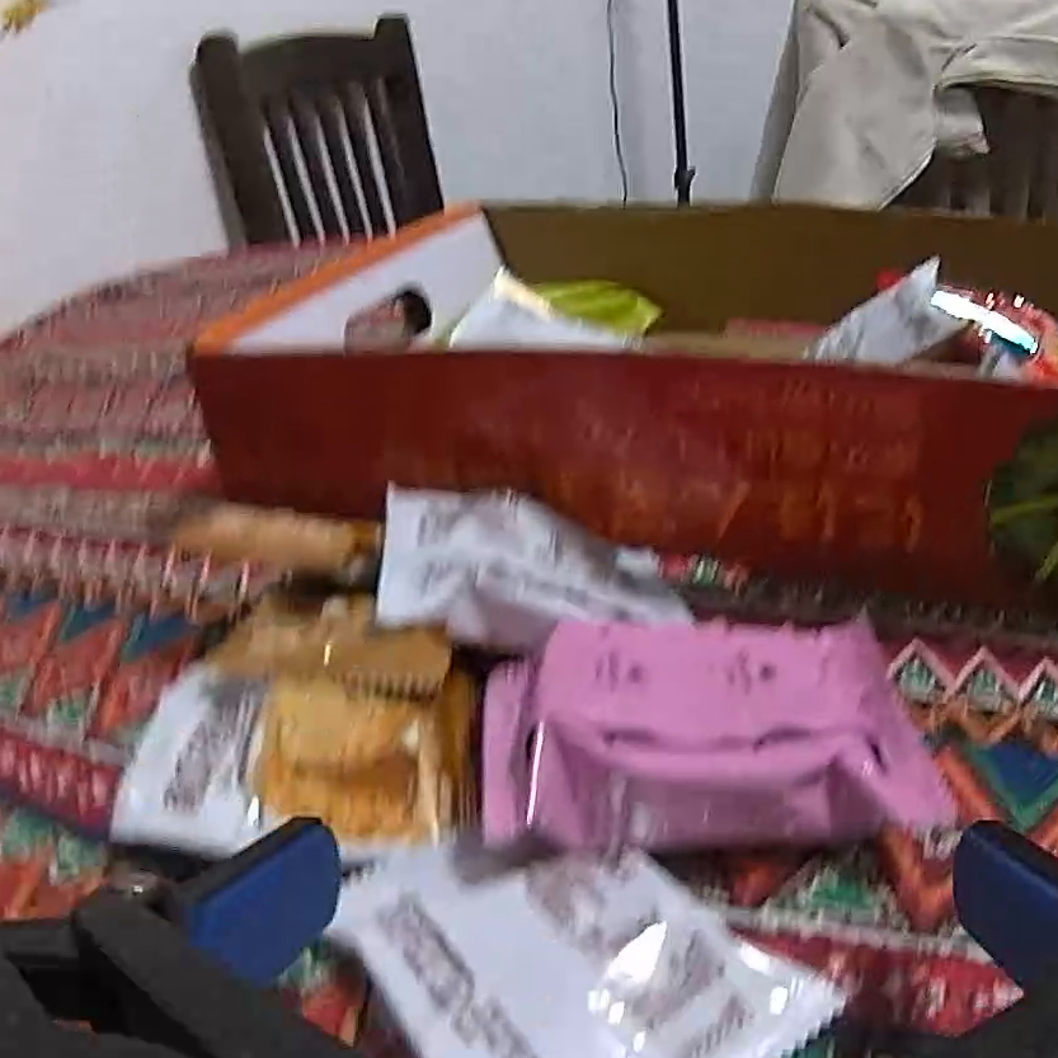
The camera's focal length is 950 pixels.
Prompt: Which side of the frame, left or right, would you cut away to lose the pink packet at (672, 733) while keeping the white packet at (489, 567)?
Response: Right.

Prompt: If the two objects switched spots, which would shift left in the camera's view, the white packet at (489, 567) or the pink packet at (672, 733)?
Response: The pink packet.

